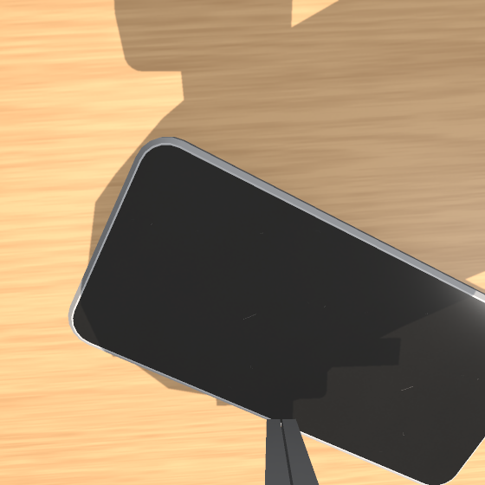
Based on this wrist cam shot, is the spot at pixel (124,405) left of where the TCP is now? Return a boolean.
True

Teleop check: in the wrist view, should I jog up or down to line up with the phone, and how far?
3.1 centimeters up

sideways + vertical offset from gripper axis to the spot at pixel (258,242)
0.6 centimeters left, then 5.3 centimeters up

How much approach distance remains between the fingertips and the phone?
1.6 centimeters

